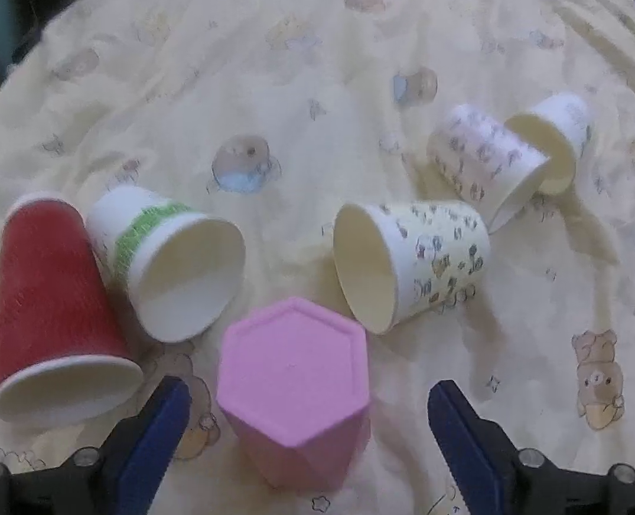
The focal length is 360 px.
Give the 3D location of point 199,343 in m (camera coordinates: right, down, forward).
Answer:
(-0.067, 0.048, 0.196)

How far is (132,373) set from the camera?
0.159 metres

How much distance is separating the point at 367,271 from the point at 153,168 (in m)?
0.175

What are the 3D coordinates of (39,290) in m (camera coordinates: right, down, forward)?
(-0.131, 0.013, 0.135)

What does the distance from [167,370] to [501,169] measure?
229 millimetres

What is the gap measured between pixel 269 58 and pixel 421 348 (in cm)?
28.1

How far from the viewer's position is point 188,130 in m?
0.264

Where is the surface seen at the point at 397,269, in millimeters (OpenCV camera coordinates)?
(35, 5, 156)

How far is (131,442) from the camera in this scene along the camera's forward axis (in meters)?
0.073

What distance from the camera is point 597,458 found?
160mm

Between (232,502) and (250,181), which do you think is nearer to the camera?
(232,502)

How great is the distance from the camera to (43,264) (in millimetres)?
146

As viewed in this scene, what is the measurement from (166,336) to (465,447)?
148 millimetres

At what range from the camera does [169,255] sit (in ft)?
0.506

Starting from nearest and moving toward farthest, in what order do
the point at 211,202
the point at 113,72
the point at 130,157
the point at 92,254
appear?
the point at 92,254
the point at 211,202
the point at 130,157
the point at 113,72

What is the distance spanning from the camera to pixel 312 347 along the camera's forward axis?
111mm

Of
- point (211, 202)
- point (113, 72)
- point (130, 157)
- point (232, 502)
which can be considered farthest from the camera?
point (113, 72)

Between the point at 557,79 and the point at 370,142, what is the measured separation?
0.261 meters

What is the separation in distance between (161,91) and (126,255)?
0.208 metres

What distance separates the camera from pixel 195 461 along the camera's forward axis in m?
0.164

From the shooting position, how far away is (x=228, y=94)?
282 mm

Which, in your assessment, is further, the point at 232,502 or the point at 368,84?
the point at 368,84

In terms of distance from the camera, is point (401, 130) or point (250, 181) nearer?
point (250, 181)
